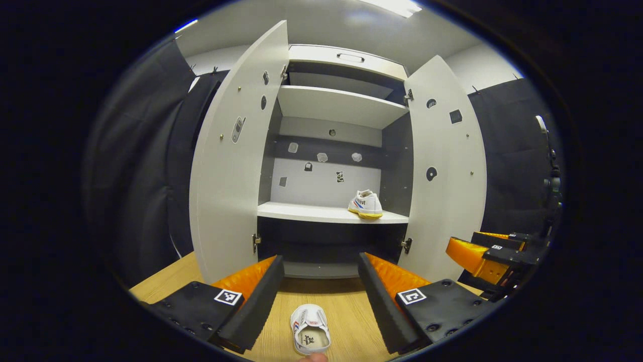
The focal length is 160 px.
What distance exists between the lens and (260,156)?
393mm

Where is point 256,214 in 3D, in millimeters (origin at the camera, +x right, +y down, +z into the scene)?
(-175, 95, 403)

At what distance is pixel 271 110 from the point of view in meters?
0.409

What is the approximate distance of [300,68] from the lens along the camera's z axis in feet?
1.646

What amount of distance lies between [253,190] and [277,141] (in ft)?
1.270

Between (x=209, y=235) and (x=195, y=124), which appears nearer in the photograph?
(x=209, y=235)

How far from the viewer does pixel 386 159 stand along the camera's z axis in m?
0.679

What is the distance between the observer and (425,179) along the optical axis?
393 mm

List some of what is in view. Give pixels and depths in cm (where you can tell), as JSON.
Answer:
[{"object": "grey shoe cabinet", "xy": [332, 151], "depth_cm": 71.4}, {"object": "shelved shoe", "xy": [365, 204], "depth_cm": 42.8}, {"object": "desk shoe", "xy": [310, 336]}, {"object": "wooden desk", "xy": [346, 322]}]

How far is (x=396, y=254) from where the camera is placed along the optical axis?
481mm

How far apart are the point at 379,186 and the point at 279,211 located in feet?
1.644

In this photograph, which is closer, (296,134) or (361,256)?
(361,256)

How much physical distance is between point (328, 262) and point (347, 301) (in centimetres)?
19.1

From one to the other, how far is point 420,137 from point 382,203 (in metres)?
0.384

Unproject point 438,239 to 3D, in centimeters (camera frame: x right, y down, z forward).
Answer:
(29.7, 15.8, 30.4)

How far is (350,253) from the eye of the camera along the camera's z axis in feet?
2.017

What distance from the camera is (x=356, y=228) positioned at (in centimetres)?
73.0
